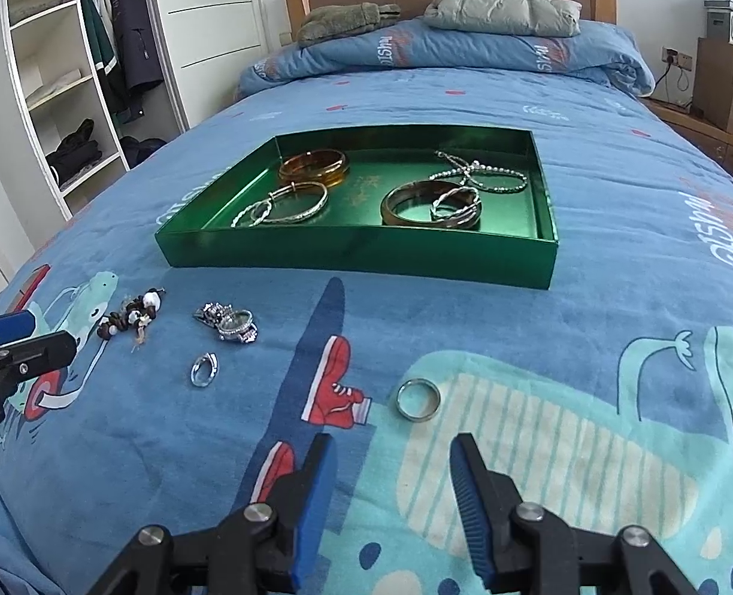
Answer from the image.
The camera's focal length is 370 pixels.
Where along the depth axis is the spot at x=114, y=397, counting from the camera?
around 20.2 centimetres

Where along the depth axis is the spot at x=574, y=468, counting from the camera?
around 12.3 centimetres

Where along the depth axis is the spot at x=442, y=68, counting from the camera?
around 107.5 centimetres

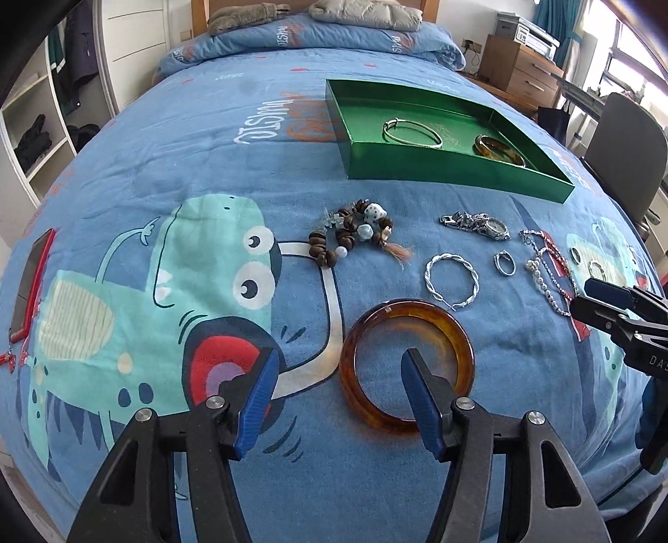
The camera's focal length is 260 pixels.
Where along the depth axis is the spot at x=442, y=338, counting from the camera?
around 14.1 centimetres

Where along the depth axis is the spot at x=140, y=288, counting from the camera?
around 14.4 centimetres

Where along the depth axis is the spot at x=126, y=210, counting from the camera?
around 18.0 centimetres

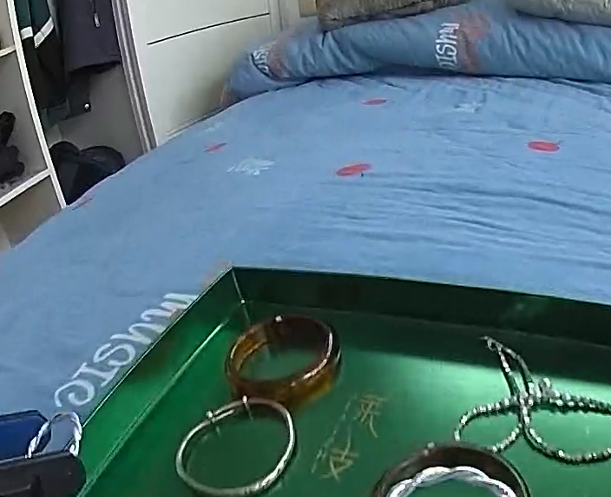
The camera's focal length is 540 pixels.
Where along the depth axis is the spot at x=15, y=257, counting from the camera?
around 78.3 centimetres

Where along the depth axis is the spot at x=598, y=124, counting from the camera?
around 74.0 centimetres

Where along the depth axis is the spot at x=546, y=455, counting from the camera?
around 22.6 centimetres

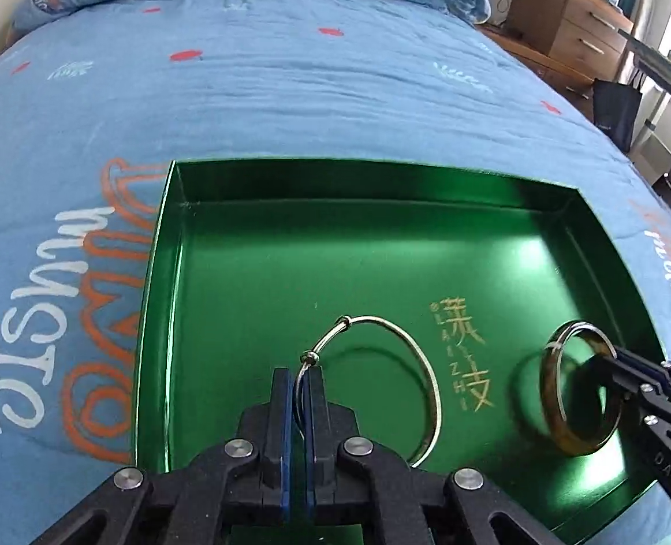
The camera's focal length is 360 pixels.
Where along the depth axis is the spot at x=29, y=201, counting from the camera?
around 18.5 centimetres

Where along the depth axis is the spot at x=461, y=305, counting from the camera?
around 18.7 centimetres

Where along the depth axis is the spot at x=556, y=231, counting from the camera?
around 24.6 centimetres

